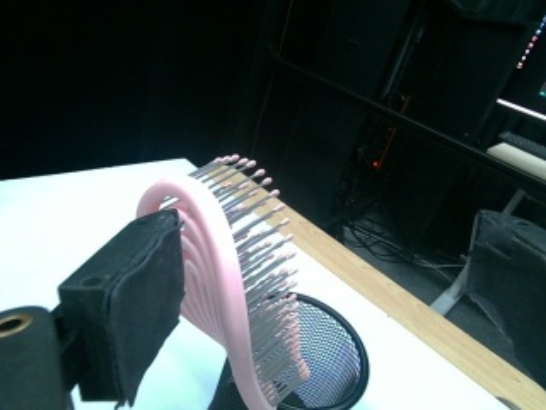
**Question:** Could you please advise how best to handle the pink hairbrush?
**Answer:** Grip its frame, avoiding the bristles.

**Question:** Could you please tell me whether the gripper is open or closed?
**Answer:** The gripper is open.

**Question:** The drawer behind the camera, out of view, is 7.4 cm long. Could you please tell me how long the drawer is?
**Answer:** 7.4 cm

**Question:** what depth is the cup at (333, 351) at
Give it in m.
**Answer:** Approximately 0.255m.

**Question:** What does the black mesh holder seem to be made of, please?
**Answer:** It seems to be made of metal wire mesh.

